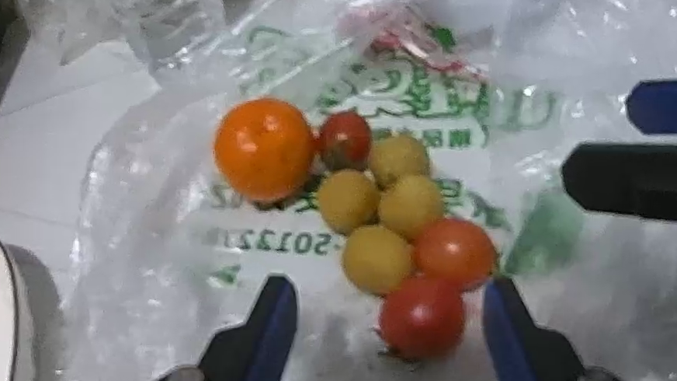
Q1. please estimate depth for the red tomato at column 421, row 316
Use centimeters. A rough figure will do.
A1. 14

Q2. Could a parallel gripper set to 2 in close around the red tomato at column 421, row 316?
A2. yes

